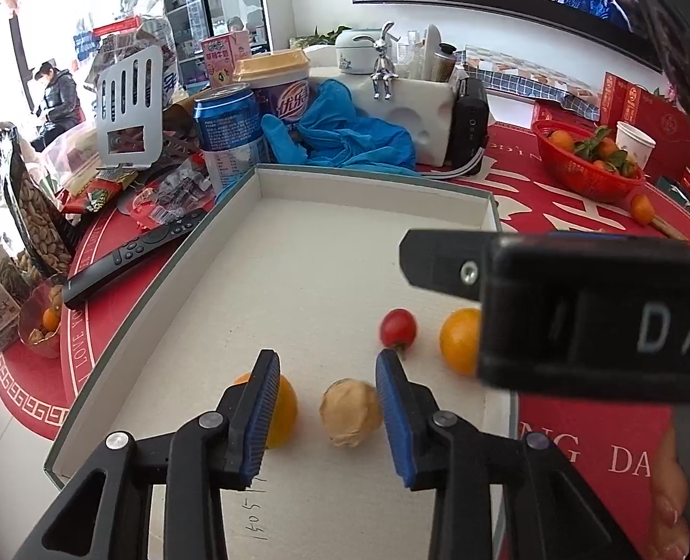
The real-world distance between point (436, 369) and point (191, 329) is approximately 15.3cm.
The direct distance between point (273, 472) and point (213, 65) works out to 38.7cm.
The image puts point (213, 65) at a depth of 28.3cm.
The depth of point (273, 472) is 13.0cm.
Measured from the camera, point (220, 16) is 145.8cm away.
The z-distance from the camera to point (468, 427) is 7.5cm.
